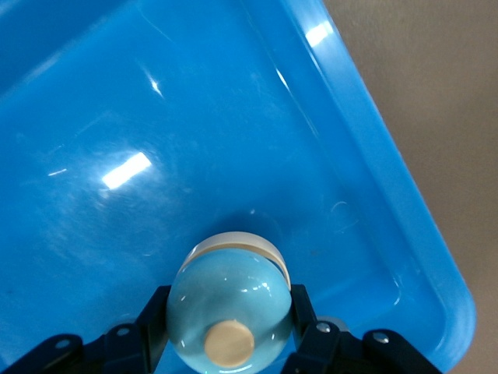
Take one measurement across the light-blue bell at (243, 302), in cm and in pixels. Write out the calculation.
Actual size ≈ 5.3 cm
Edges: (167, 302), (291, 302)
Size in the image = 291 − 167 = 124 px
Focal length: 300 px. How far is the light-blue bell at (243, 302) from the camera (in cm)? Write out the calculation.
Depth = focal length × actual size ÷ size in the image = 300 × 5.3 ÷ 124 = 12.8 cm
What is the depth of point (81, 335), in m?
0.193
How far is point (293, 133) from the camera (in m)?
0.158
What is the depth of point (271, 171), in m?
0.163
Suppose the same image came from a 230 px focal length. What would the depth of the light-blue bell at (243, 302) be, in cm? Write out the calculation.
Depth = focal length × actual size ÷ size in the image = 230 × 5.3 ÷ 124 = 9.8 cm
